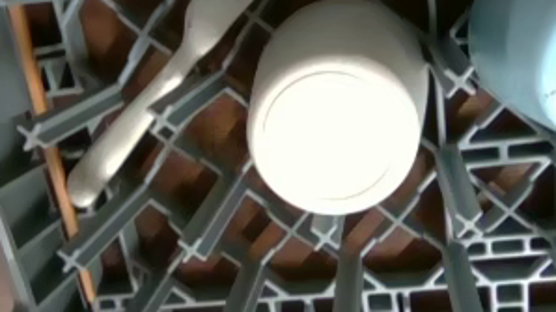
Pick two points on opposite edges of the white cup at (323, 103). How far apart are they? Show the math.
Physical size ≈ 5.7 cm
Endpoints: (252, 89), (422, 123)
Size in the image = √((422 - 252)² + (123 - 89)²) = 173 px
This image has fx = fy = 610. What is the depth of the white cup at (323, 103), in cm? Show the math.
Depth = focal length × physical size / size in the image = 610 × 5.7 / 173 = 20.1 cm
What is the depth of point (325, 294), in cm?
32.9
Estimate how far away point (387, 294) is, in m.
0.330
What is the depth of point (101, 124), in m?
0.310
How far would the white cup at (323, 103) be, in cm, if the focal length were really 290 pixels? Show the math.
Depth = focal length × physical size / size in the image = 290 × 5.7 / 173 = 9.6 cm
